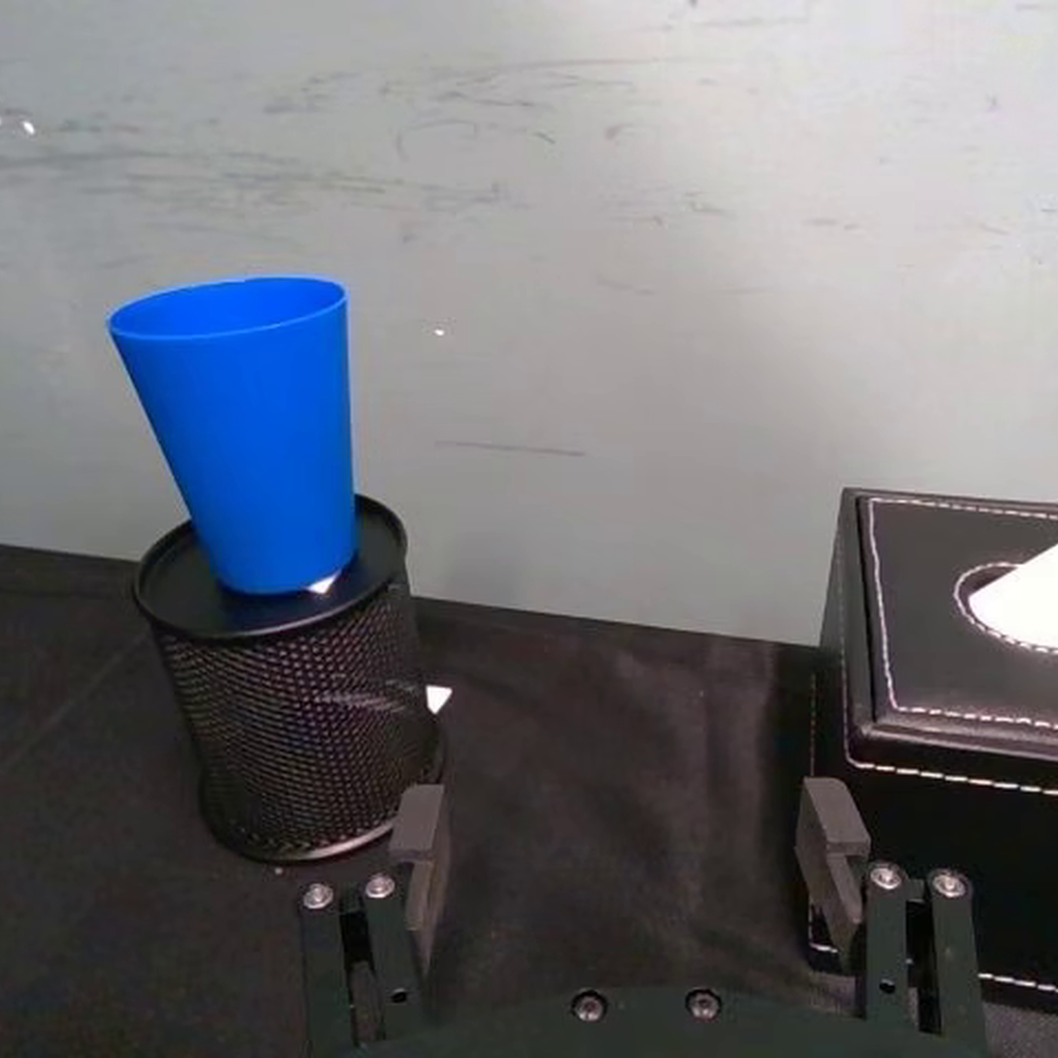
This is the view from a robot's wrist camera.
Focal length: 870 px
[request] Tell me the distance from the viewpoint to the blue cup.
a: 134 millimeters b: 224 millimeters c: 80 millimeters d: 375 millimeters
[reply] b
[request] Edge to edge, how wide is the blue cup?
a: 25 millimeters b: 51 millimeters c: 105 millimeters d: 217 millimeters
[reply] b
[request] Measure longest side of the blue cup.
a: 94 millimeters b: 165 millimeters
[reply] a
